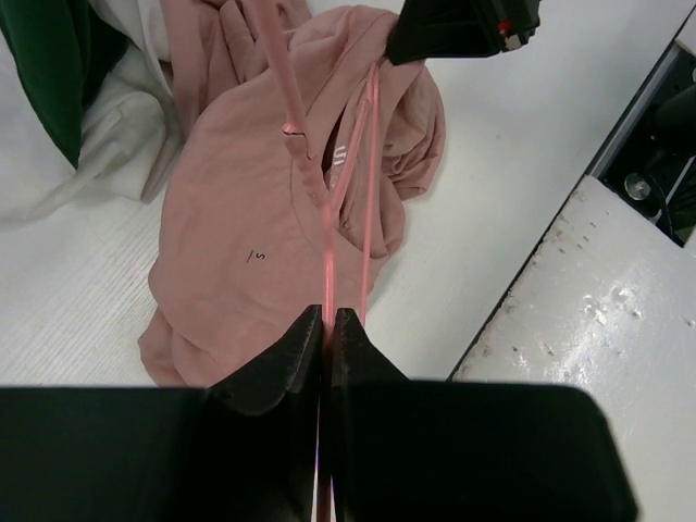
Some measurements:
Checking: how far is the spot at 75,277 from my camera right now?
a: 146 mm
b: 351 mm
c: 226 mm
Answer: b
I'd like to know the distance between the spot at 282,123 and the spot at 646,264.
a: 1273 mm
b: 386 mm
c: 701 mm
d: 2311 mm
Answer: b
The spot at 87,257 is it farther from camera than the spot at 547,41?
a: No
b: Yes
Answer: a
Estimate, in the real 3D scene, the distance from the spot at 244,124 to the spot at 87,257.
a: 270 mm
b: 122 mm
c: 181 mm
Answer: c
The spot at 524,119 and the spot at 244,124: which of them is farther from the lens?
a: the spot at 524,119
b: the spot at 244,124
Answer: a
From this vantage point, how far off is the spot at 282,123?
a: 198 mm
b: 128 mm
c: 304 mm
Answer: c
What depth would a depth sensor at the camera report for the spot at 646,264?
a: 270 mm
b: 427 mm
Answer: b
